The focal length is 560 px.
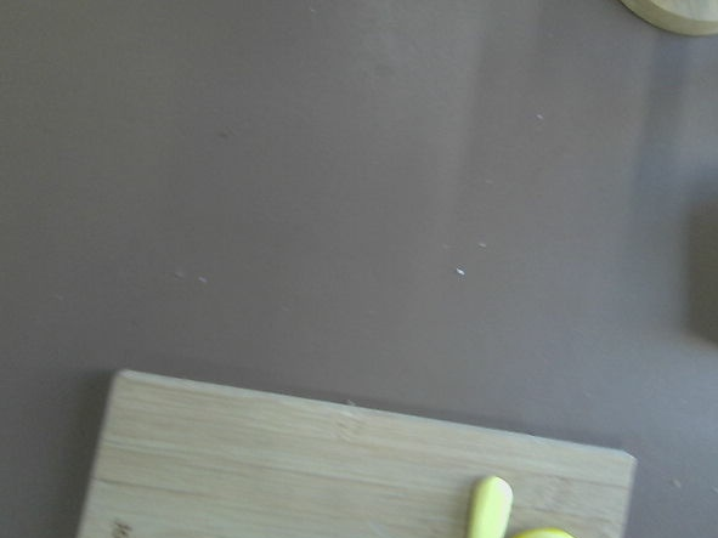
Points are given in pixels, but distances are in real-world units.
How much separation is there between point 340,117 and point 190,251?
131 millimetres

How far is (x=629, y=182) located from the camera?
0.386 m

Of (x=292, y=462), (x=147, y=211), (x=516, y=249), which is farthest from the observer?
(x=516, y=249)

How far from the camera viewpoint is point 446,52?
0.380m

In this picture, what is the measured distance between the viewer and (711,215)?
39.0 centimetres

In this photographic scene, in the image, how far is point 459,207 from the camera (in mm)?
371

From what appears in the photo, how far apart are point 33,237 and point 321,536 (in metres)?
0.252

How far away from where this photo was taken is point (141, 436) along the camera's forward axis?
32.3 centimetres

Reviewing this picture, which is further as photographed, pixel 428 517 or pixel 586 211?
pixel 586 211

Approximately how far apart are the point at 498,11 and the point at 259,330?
27.1 centimetres

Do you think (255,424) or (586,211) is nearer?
(255,424)

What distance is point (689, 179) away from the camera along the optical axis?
0.391 meters

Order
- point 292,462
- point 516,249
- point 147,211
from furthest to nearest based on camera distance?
point 516,249 > point 147,211 > point 292,462

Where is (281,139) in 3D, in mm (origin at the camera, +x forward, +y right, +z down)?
(362, -50, -84)

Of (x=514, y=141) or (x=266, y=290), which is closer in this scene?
(x=266, y=290)

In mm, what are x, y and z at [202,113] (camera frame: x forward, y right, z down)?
(358, -101, -100)

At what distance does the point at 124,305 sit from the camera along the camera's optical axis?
343 mm

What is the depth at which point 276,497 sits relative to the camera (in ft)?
1.068

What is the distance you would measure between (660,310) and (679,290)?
0.020 metres

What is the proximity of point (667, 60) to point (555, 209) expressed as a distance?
0.139 meters

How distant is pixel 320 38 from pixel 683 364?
0.326 metres

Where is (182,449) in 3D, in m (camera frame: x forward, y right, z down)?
(0.324, -0.102, 0.105)

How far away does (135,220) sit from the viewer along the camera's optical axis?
0.348 metres
